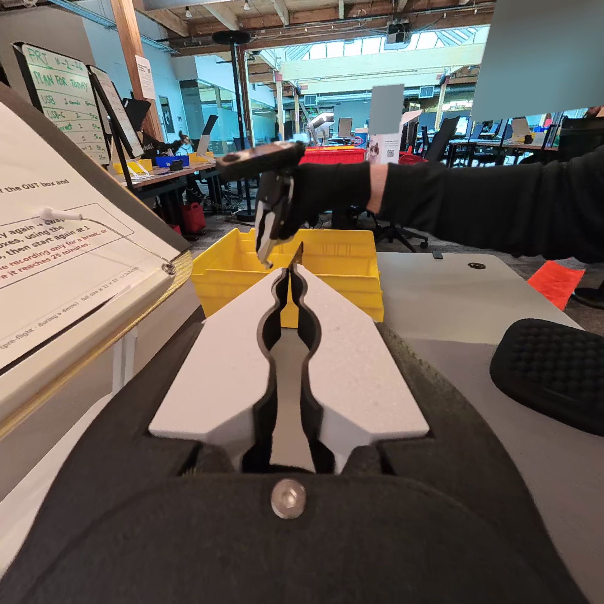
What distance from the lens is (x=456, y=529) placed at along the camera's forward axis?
0.155 feet

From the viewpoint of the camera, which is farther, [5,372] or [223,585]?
[5,372]

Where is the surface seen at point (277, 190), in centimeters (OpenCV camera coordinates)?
(-3.7, -16.4, 42.0)

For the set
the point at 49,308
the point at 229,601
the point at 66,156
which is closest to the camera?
the point at 229,601

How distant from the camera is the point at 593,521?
23.4 centimetres

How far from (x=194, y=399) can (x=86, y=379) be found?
0.408 metres

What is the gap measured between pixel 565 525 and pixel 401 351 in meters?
0.274

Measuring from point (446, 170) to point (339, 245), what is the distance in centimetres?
22.4

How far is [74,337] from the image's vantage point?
154mm

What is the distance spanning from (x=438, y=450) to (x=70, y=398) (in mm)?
432

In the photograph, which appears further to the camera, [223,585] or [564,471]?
[564,471]

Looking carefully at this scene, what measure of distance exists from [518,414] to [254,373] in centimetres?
35.6

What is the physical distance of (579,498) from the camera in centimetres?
24.9

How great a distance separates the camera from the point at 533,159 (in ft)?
11.673

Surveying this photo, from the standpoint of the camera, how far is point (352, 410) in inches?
2.70

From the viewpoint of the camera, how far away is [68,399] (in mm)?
344

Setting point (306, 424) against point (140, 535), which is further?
point (306, 424)

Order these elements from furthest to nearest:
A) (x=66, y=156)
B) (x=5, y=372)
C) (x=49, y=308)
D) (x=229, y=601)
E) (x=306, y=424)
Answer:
(x=66, y=156), (x=49, y=308), (x=5, y=372), (x=306, y=424), (x=229, y=601)

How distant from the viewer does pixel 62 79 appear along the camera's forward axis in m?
0.883

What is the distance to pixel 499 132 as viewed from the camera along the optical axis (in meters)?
4.255

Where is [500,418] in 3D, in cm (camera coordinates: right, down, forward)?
(20.8, 12.2, 31.5)

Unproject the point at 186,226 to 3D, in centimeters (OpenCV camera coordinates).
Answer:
(-137.0, -88.9, 333.1)

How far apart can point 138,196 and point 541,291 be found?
262.2 cm
